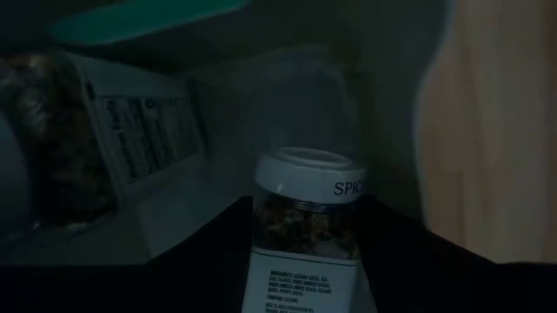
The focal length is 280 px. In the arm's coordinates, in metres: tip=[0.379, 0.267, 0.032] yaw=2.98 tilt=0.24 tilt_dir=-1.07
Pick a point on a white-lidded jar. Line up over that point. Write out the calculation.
White-lidded jar: pixel (306, 221)
Going straight down, the gripper lands at: (306, 208)
Error right in the image ≈ 0.001 m
Error up in the image ≈ 0.003 m
Image right, in the arm's axes = (cos(yaw), sin(yaw)) = (cos(2.98), sin(2.98)) = (-0.987, 0.161)
Image up, in the arm's axes = (-sin(yaw), cos(yaw)) = (-0.161, -0.987)
Move = error right × image right + error up × image up = 0.001 × (-0.987, 0.161) + 0.003 × (-0.161, -0.987) = (-0.001, -0.003) m
New position = tip + move = (0.379, 0.267) + (-0.001, -0.003) = (0.378, 0.264) m
Distance to move = √((-0.001)² + (-0.003)²) = 0.003 m
Lined up before the move (within 0.02 m)? 0.003 < 0.02, so yes
